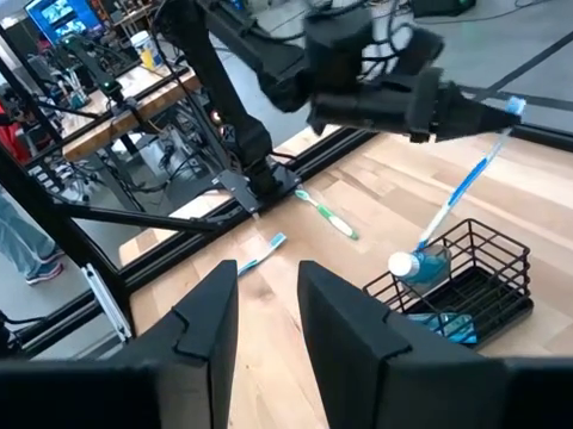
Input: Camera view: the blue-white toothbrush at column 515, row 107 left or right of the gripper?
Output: right
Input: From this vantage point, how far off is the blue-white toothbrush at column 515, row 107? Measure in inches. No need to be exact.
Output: 15 in
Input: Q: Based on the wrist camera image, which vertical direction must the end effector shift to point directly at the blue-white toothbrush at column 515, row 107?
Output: up
